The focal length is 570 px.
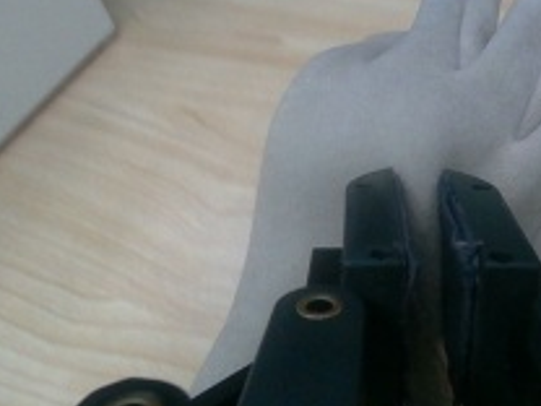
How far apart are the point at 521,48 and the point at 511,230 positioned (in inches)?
2.91

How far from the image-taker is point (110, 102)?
11.66 inches

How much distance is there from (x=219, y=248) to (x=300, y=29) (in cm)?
13.5

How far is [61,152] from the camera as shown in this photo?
0.282 m

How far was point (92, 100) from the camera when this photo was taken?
0.986ft

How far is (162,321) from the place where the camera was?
0.695ft

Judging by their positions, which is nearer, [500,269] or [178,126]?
[500,269]

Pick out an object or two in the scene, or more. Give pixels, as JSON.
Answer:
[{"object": "beige glove", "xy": [422, 105]}]

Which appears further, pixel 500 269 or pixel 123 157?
pixel 123 157

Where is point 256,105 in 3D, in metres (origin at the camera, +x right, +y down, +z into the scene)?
(-0.006, -0.046, 0.269)

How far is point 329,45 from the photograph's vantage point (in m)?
0.285

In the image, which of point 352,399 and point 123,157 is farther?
point 123,157

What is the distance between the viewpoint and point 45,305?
0.754ft

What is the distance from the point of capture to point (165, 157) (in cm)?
26.3

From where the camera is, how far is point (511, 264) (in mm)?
70

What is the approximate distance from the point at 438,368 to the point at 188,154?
0.192 m

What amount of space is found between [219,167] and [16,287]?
9.1cm

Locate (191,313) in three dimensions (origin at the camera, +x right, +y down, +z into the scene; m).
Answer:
(-0.027, 0.040, 0.211)
